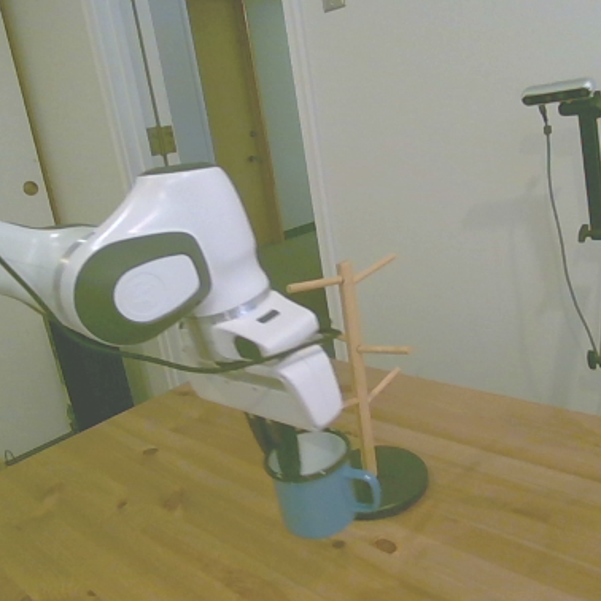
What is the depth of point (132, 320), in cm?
48.2
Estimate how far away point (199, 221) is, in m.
0.527
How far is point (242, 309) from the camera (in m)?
0.559
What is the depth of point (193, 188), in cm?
52.3
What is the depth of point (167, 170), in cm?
52.9
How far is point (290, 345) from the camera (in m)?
0.541
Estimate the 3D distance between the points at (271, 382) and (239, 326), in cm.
6.5
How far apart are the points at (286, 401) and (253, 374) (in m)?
0.046
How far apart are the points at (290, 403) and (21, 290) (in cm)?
25.5
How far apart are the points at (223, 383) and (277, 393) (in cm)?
8.5
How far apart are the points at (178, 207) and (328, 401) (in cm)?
21.2
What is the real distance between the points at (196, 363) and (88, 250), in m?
0.206
